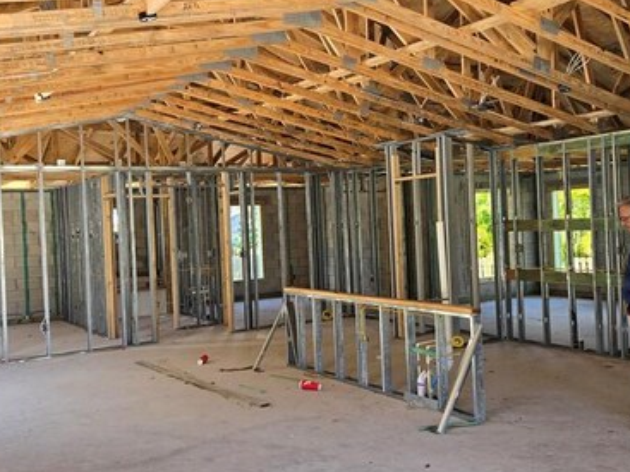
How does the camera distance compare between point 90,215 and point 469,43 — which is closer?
point 469,43

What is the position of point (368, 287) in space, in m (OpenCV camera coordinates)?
(0.83, 0.78, 11.68)

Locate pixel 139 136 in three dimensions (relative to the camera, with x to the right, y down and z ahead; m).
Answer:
(-2.76, -1.59, 12.32)

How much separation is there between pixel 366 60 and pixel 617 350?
418 cm

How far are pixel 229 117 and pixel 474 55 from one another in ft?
15.5

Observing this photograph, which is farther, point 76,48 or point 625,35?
point 625,35

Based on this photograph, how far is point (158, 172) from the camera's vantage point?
11.3 m

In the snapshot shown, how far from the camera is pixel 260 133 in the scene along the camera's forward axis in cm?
1094

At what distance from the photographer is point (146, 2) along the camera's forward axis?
4.74m

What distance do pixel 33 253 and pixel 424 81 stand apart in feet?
28.2

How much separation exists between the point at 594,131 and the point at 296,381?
13.7 feet

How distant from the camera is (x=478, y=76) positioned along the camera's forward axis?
7797mm

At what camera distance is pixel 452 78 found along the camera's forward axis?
22.7 ft

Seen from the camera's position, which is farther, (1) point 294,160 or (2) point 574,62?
(1) point 294,160

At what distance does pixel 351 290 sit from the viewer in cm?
1189

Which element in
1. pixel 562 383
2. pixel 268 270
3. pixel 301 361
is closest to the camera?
pixel 562 383

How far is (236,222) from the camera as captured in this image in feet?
52.1

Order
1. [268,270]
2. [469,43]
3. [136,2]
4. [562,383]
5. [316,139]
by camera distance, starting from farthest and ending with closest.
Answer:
[268,270] → [316,139] → [562,383] → [469,43] → [136,2]

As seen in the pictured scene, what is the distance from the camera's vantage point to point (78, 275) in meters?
12.8

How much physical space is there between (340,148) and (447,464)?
22.3 ft

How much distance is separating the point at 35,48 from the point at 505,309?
7015mm

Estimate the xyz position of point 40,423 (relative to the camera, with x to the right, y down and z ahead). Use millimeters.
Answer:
(-2290, 1564, 6680)

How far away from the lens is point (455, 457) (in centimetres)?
502
